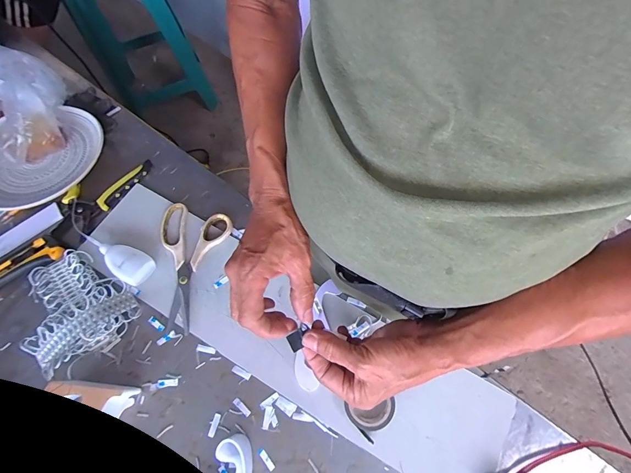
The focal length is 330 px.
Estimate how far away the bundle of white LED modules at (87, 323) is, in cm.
43.6
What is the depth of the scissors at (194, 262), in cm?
46.7
